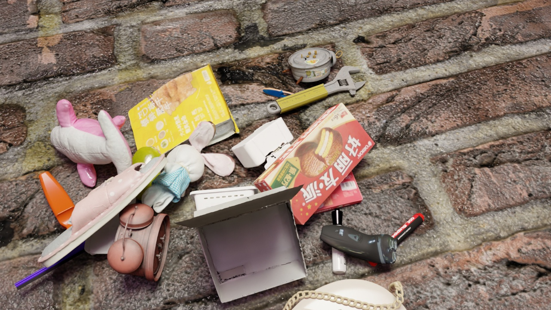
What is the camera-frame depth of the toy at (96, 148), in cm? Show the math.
Edge pixels: (57, 102), (131, 163)
Real size parallel to the image plane ≈ 19.6 cm
Apparent size = √((131 − 57)² + (163 − 102)²) = 96 px
Focal length ≈ 390 px
Depth = focal length × real size / apparent size = 390 × 19.6 / 96 = 79.6 cm
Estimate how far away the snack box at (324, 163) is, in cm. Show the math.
Edge pixels: (367, 132), (291, 208)
Real size parallel to the image plane ≈ 20.9 cm
Apparent size = √((367 − 291)² + (208 − 132)²) = 107 px
Depth = focal length × real size / apparent size = 390 × 20.9 / 107 = 76.2 cm
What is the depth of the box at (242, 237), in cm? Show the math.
Edge pixels: (176, 223), (294, 222)
Real size parallel to the image plane ≈ 17.7 cm
Apparent size = √((294 − 176)² + (223 − 222)²) = 118 px
Depth = focal length × real size / apparent size = 390 × 17.7 / 118 = 58.5 cm
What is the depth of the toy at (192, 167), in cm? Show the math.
Edge pixels: (141, 201), (227, 155)
Real size parallel to the image plane ≈ 19.6 cm
Apparent size = √((227 − 141)² + (201 − 155)²) = 98 px
Depth = focal length × real size / apparent size = 390 × 19.6 / 98 = 78.0 cm
